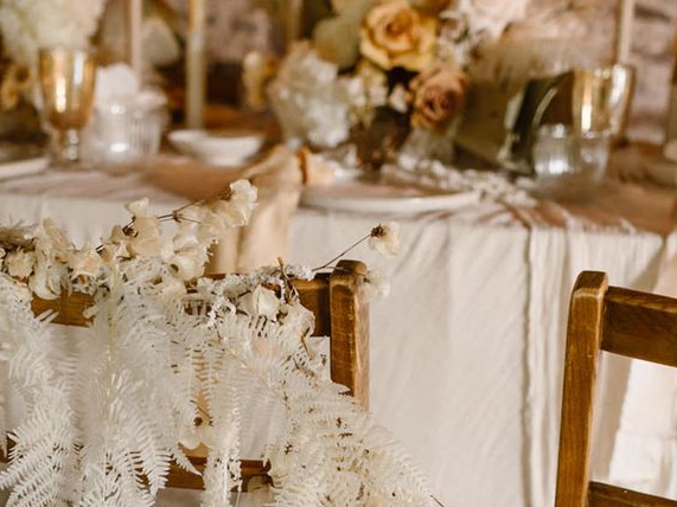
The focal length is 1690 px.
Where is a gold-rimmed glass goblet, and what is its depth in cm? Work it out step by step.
Position in the image: (66, 98)
Endpoints: (65, 49), (66, 165)
Size in the image = sqrt((66 - 65)**2 + (165 - 49)**2) = 116 px
Real size ~ 16.8 cm
Depth = focal length * real size / size in the image = 1690 * 16.8 / 116 = 244.8 cm
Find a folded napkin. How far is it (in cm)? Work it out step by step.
Position in the image: (269, 210)
Endpoints: (234, 270), (305, 151)
Size in the image = sqrt((305 - 234)**2 + (270 - 151)**2) = 139 px
Real size ~ 17.0 cm
Depth = focal length * real size / size in the image = 1690 * 17.0 / 139 = 206.7 cm
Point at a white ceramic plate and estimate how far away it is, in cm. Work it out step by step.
Position in the image: (384, 198)
Endpoints: (301, 196), (477, 200)
Size in the image = sqrt((477 - 301)**2 + (200 - 196)**2) = 176 px
Real size ~ 21.9 cm
Depth = focal length * real size / size in the image = 1690 * 21.9 / 176 = 210.3 cm
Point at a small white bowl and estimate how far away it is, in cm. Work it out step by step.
Position in the image: (217, 145)
Endpoints: (168, 140), (260, 147)
Size in the image = sqrt((260 - 168)**2 + (147 - 140)**2) = 92 px
Real size ~ 13.2 cm
Depth = focal length * real size / size in the image = 1690 * 13.2 / 92 = 242.5 cm
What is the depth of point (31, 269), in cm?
162.3
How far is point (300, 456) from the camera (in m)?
1.613
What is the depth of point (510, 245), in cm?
202.4
